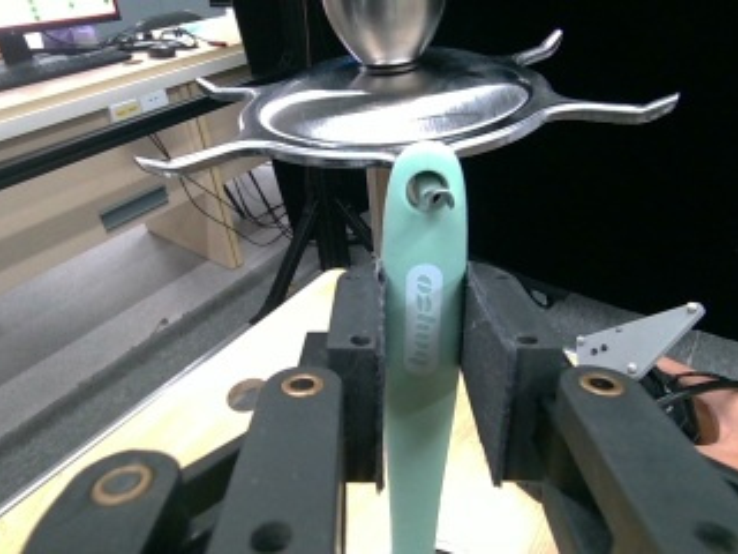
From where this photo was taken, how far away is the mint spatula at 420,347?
0.11 meters.

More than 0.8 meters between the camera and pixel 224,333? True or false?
True.

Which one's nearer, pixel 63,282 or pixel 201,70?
Pixel 201,70.

